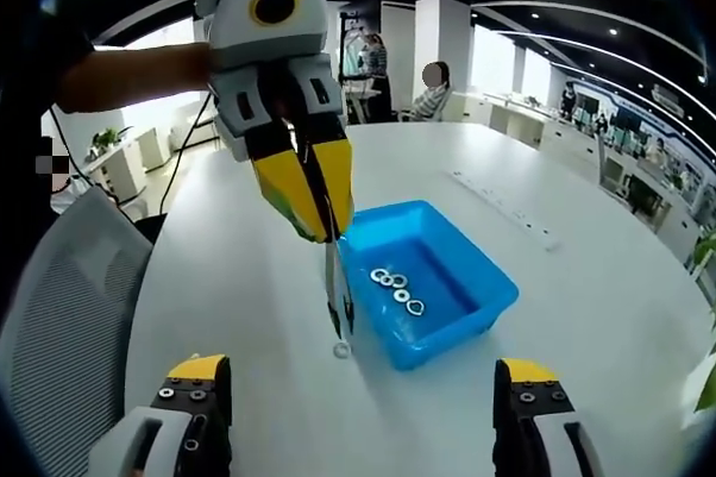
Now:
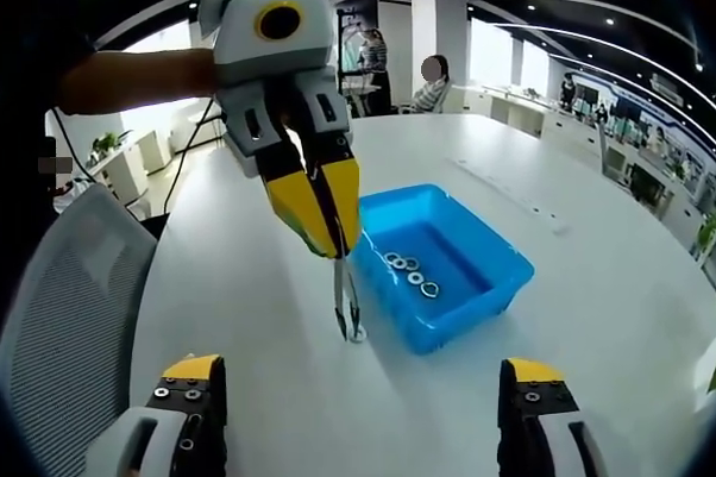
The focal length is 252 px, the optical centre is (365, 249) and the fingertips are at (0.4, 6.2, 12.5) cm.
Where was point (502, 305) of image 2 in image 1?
[486, 325]
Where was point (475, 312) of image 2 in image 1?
[459, 332]
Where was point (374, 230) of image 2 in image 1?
[363, 245]
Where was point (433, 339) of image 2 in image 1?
[415, 358]
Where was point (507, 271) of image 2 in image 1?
[493, 292]
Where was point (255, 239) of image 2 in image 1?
[247, 245]
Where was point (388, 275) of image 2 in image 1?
[374, 292]
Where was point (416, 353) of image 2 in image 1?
[399, 370]
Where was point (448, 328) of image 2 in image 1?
[431, 348]
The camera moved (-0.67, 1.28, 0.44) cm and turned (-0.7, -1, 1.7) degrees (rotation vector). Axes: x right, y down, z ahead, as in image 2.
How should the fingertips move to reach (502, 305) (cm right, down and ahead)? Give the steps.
In image 1: (486, 325)
Lens distortion: too large to triangulate
Depth by eye ≈ 19.6 cm
Right of the camera ≈ 12.1 cm
Down from the camera ≈ 5.0 cm
From the fingertips = (right, down, depth) - fingertips = (12.1, 5.0, 19.6) - (0.4, 6.2, 12.5) = (11.7, -1.2, 7.1) cm
Is that point where the fingertips would close? no
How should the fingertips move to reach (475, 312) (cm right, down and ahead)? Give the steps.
In image 1: (459, 332)
Lens distortion: too large to triangulate
Depth by eye ≈ 15.7 cm
Right of the camera ≈ 7.5 cm
Down from the camera ≈ 4.3 cm
From the fingertips = (right, down, depth) - fingertips = (7.5, 4.3, 15.7) - (0.4, 6.2, 12.5) = (7.1, -1.9, 3.2) cm
Is that point where the fingertips would close? no
